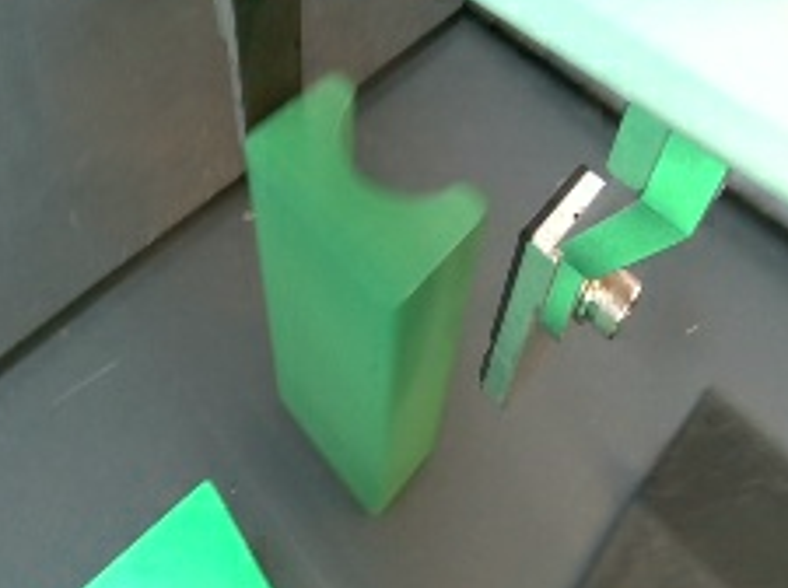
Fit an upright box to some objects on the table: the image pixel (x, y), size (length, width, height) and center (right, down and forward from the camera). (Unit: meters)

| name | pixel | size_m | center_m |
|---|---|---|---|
| green notched block | [365, 285] | [0.060, 0.036, 0.100] | [-0.012, 0.014, 0.182] |

